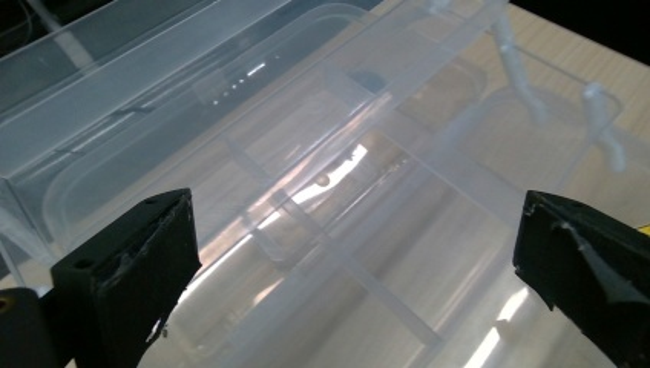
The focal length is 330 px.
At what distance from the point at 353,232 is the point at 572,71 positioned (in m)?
0.338

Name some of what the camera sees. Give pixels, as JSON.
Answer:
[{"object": "ribbed clear lid", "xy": [338, 154]}]

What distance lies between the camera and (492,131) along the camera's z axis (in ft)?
1.170

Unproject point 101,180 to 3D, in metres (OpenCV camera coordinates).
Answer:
(-0.224, -0.004, 0.331)

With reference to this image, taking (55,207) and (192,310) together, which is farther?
(55,207)

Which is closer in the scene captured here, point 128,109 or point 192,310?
point 192,310

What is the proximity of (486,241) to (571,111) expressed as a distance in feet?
0.646

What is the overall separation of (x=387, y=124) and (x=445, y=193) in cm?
9.7

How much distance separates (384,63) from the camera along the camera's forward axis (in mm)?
404

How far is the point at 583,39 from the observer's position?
0.422 m

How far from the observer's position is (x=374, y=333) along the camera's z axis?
0.870 feet

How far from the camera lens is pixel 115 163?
0.340 metres

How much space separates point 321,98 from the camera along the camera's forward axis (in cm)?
37.9

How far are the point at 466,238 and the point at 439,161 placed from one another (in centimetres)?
8.3

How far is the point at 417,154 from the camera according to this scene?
0.344 m

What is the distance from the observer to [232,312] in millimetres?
274

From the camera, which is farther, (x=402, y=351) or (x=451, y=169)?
(x=451, y=169)

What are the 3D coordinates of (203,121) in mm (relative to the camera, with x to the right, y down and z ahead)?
(-133, -68, 363)
